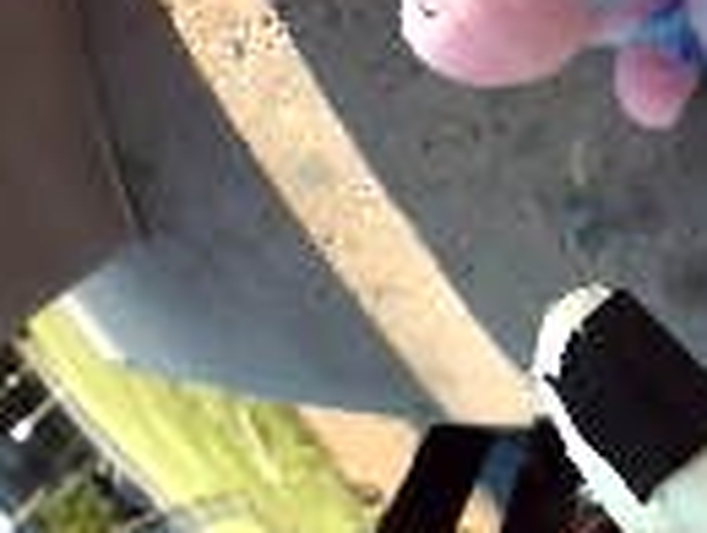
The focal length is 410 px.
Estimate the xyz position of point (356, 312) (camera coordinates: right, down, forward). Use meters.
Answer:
(0.001, 0.025, 0.226)

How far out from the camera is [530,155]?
12.4 centimetres

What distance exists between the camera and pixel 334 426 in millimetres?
1643

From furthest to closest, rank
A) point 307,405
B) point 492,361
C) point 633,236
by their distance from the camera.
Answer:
point 307,405 → point 492,361 → point 633,236

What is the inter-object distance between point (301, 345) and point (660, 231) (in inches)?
8.87

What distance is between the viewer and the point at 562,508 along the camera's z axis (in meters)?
0.343

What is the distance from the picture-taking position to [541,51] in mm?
59

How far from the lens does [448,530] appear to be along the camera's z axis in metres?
0.301

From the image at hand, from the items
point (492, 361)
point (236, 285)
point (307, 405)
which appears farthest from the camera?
point (307, 405)

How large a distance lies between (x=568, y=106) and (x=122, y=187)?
28.7 cm

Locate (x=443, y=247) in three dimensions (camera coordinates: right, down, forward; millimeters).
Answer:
(36, -8, 167)

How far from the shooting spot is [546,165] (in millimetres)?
123

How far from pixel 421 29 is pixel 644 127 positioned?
3.15 inches

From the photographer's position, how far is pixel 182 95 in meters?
0.200

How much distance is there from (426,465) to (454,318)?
214mm

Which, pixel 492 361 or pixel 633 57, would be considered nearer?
pixel 633 57

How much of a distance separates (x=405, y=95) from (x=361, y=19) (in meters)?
0.030

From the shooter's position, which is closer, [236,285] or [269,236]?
[269,236]

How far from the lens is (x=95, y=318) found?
1.900 ft

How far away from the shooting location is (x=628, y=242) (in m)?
0.121

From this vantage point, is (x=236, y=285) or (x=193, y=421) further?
(x=193, y=421)

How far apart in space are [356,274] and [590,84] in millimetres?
138

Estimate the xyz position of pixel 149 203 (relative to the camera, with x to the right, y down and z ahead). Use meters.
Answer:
(-0.142, -0.041, 0.280)
